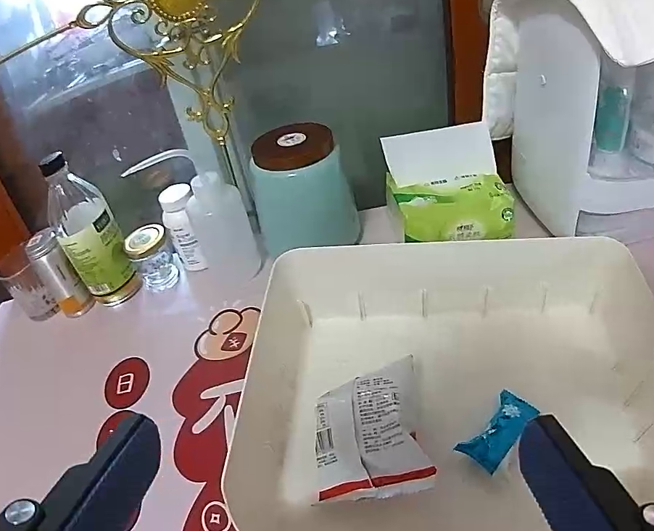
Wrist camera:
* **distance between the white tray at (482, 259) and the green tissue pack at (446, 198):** 10.6 centimeters.
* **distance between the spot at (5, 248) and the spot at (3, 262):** 3.5 centimeters.
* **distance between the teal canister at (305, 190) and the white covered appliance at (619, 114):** 32.5 centimeters.
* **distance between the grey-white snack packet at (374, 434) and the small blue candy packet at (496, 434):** 9.3 centimeters.
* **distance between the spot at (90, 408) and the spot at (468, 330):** 38.4 centimeters.
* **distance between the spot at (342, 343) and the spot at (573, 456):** 33.2 centimeters.
